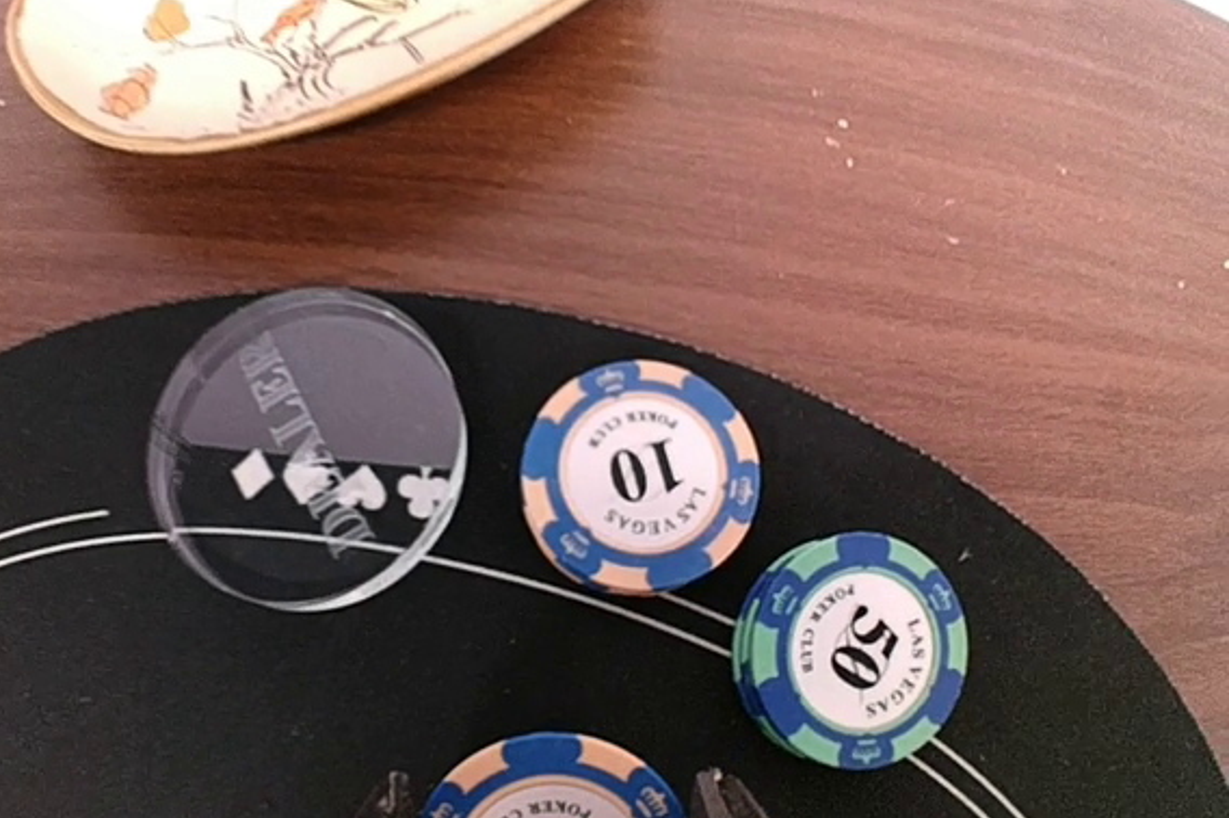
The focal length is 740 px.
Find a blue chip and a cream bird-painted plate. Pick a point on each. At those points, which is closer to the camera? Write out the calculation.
Blue chip: pixel (639, 455), depth ≈ 12.1 cm
Cream bird-painted plate: pixel (169, 29), depth ≈ 17.0 cm
Comparison: 12.1 < 17.0
Closer: blue chip
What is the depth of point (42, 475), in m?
0.131
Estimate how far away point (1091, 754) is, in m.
0.109
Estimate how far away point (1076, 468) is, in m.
0.133
